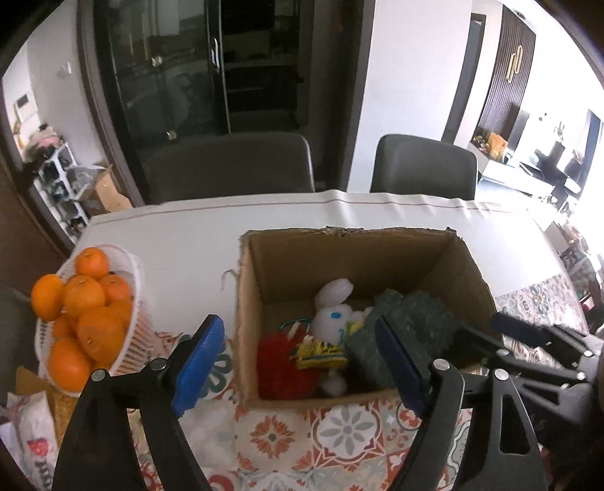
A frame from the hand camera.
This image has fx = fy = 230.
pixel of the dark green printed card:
Not visible.
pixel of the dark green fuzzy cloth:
(414, 317)
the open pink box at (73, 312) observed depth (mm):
Not in this picture.
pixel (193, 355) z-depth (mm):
82
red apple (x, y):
Red apple not found.
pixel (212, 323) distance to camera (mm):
106
